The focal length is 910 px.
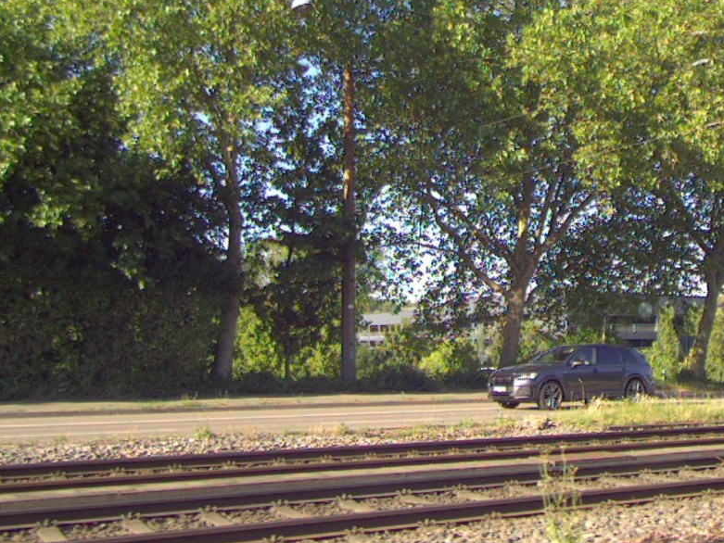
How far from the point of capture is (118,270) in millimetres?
27100

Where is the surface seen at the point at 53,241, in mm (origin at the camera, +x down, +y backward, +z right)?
(-762, -25835, -8437)

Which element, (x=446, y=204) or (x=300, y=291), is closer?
(x=300, y=291)

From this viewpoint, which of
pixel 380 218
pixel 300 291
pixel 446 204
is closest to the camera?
pixel 300 291

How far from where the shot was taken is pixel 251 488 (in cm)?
829

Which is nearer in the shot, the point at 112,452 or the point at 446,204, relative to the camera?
the point at 112,452

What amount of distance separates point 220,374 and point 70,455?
18069mm

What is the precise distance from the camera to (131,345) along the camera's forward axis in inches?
1169

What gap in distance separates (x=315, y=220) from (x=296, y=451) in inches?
733

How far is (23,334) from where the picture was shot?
25.9 meters

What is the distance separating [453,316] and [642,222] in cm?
910

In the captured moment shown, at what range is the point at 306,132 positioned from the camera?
32189 millimetres

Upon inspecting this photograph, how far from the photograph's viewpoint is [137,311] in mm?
29898

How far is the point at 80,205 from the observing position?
83.3 ft

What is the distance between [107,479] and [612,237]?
3026 centimetres

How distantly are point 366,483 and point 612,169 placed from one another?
20.1 metres

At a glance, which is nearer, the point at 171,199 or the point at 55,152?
the point at 55,152

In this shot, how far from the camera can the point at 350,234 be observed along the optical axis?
3318 centimetres

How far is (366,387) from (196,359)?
5.34 metres

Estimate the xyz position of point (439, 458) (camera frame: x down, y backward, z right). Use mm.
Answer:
(2038, -10217, 898)

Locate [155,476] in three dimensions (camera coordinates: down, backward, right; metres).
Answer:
(1.90, -8.80, -1.97)

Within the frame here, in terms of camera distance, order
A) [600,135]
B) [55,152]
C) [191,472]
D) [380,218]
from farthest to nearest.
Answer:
1. [380,218]
2. [600,135]
3. [55,152]
4. [191,472]

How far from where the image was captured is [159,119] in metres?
21.7
